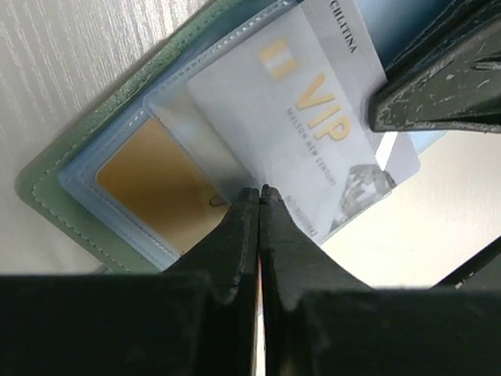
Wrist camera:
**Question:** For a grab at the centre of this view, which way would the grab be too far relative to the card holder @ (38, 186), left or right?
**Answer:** Right.

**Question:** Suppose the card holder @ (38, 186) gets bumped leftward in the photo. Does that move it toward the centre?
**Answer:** No.

